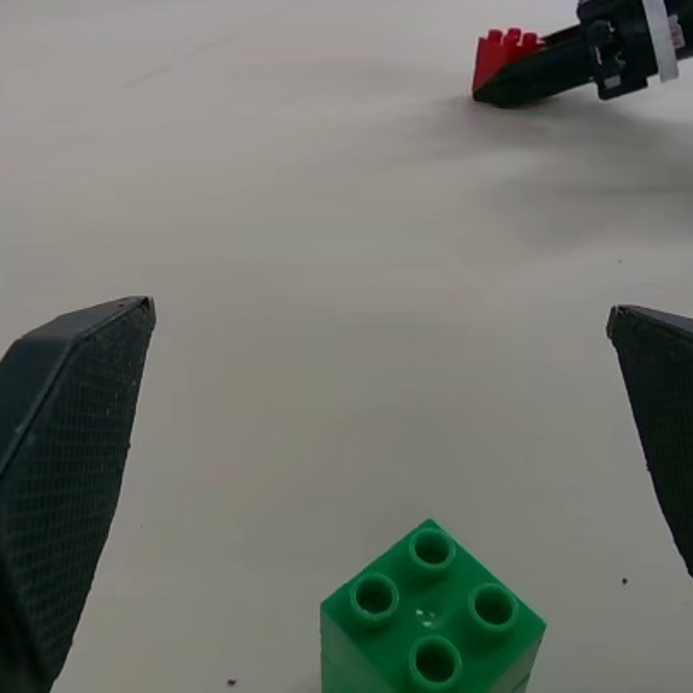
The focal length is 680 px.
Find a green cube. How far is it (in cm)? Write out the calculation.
Pixel: (425, 623)
Opposite edges: (322, 606), (525, 606)
Apparent size = 525 - 322 = 203 px
Actual size ~ 3.9 cm
Distance from the camera = focal length * actual size / apparent size = 680 * 3.9 / 203 = 13.1 cm
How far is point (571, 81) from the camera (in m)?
0.429
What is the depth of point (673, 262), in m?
0.311
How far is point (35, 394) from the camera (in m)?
0.067
